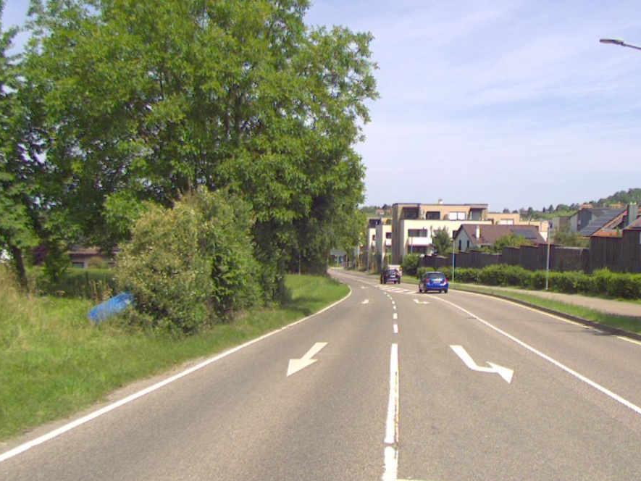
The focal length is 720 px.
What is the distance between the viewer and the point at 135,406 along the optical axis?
7.72 meters

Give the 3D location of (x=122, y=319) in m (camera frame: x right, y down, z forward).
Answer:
(-3.65, 1.40, 13.16)

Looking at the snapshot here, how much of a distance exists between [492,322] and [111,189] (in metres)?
12.3

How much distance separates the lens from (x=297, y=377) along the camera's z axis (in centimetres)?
986

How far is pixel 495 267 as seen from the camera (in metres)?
63.2

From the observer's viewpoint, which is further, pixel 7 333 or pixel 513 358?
pixel 513 358

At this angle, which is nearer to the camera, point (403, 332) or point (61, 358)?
point (61, 358)

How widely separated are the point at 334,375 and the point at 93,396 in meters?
3.39

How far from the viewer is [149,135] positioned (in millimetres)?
22713

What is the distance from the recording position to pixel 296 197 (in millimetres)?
25032

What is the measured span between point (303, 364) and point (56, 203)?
1498 centimetres

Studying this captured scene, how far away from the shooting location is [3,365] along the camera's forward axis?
8859 mm

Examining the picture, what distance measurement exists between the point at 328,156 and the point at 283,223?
9.17 feet

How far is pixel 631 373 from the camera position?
36.3 feet

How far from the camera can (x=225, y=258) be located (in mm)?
16661

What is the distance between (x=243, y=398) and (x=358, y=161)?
51.9ft

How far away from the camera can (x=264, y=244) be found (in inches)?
858

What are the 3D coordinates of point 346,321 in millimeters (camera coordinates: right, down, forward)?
(753, 2297, 20917)

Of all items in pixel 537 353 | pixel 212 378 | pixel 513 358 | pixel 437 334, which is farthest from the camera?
pixel 437 334

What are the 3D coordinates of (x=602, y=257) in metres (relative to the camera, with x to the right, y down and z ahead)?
(17.19, 1.01, 43.66)

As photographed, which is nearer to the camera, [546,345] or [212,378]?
[212,378]

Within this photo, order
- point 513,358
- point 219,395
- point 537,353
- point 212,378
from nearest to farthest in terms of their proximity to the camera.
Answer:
1. point 219,395
2. point 212,378
3. point 513,358
4. point 537,353

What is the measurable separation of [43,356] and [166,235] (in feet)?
16.0
